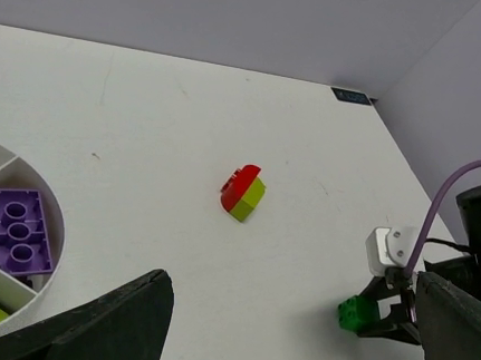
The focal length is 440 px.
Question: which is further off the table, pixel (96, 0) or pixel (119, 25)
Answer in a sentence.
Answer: It's pixel (96, 0).

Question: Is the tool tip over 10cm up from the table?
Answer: yes

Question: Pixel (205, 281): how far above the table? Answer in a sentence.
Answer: It's 0.0cm up.

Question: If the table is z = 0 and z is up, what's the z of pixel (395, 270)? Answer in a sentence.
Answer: Its height is 15.0cm.

